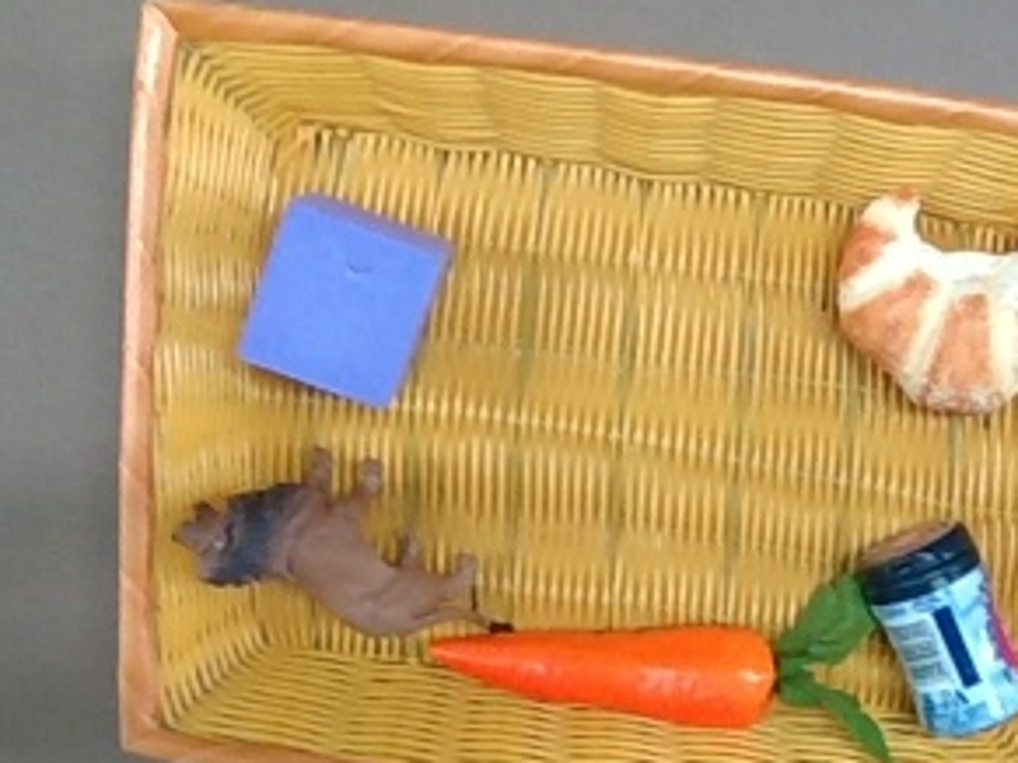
**Question:** Compared with panning left, does panning the camera right carry less or more chance of the carrot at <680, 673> blocking the middle of the view?
[a] more
[b] less
**Answer:** a

**Question:** False or true: the yellow tray at <641, 421> is not smaller than the purple cube at <348, 288> in real life?
[a] false
[b] true
**Answer:** b

**Question:** If the arm picks up objects in order from the right of the image to the left, which does it grab first, the brown toy animal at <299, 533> or the croissant?
[a] the brown toy animal
[b] the croissant
**Answer:** b

**Question:** In a horizontally mirrored copy of this shot, the carrot sits on which side of the purple cube at <348, 288>, left or right?
[a] left
[b] right
**Answer:** a

**Question:** If the left arm grips the purple cube at <348, 288> across its width and the right arm grips the yellow tray at <641, 421> the same way, which arm's gripper is open wider, left arm or right arm?
[a] right arm
[b] left arm
**Answer:** a

**Question:** If you index the photo as a matrix with rows counted from the top, does the carrot sit in a later row than the brown toy animal?
[a] yes
[b] no
**Answer:** a

